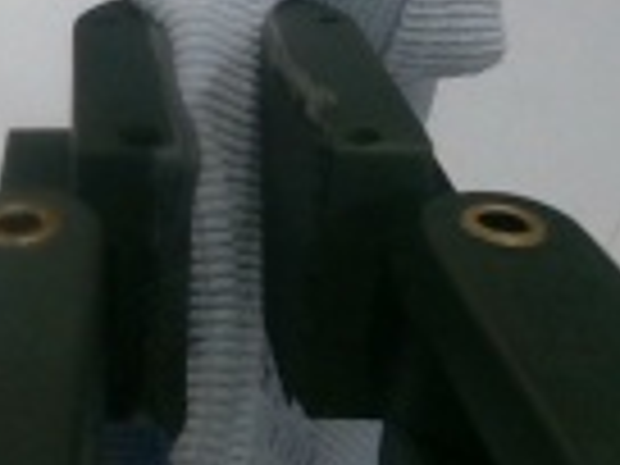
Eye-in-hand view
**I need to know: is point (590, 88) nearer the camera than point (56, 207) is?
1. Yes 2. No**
2

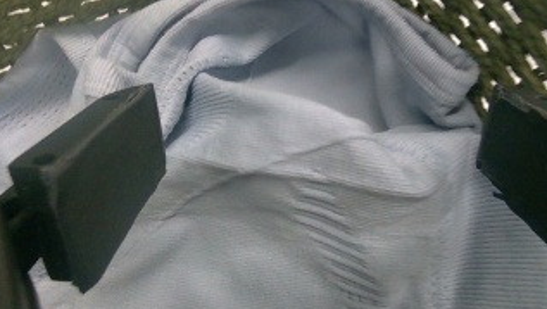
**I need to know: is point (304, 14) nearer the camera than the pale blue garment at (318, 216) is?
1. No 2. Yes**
1

